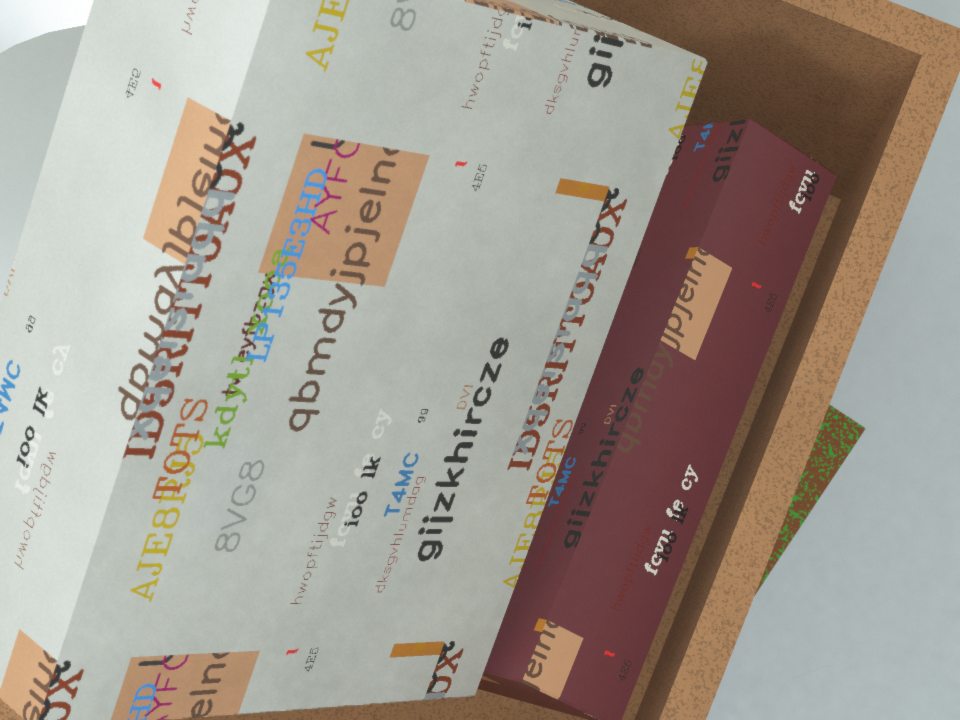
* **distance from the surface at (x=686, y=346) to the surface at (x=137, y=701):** 20.8 cm.
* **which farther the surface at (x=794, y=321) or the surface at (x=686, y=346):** The surface at (x=794, y=321).
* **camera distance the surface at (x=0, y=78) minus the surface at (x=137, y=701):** 15.4 cm.
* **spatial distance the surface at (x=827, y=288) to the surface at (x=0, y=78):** 27.0 cm.
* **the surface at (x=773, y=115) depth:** 81.9 cm.
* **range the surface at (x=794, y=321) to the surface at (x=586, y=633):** 19.8 cm.
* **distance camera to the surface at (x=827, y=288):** 71.3 cm.
